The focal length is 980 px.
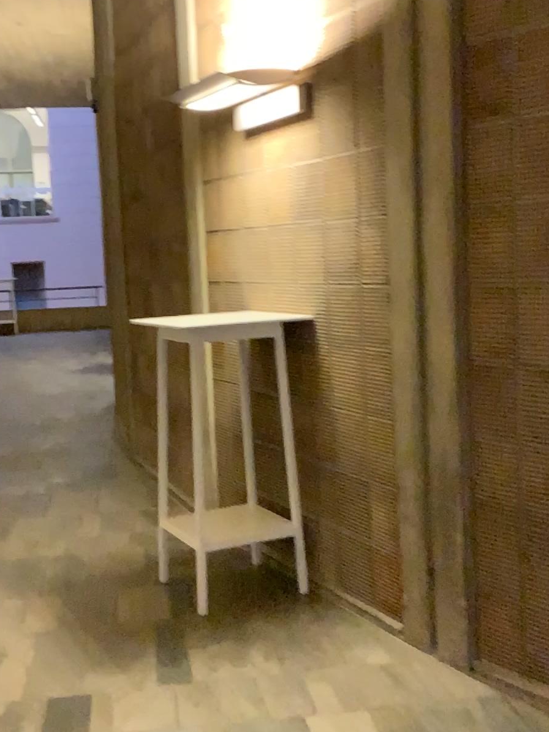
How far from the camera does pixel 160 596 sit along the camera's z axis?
4.05 metres

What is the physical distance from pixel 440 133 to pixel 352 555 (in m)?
1.68

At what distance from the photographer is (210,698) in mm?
3187

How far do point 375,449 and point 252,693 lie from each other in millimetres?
984

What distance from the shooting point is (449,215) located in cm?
321

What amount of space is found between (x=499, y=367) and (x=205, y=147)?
2.34 m

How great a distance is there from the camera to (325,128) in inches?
149

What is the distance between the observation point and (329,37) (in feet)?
11.9

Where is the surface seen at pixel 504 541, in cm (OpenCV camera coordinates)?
(74, 56, 318)

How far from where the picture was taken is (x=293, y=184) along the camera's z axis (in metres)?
4.07

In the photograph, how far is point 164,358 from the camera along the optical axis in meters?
4.26

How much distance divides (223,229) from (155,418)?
3.41 ft

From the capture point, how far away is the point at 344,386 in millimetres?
3820

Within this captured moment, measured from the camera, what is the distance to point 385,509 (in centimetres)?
365

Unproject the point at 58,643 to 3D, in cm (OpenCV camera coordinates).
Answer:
(-80, 103, 364)

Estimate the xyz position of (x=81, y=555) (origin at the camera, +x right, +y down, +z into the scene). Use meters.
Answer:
(-0.91, 0.90, 4.63)
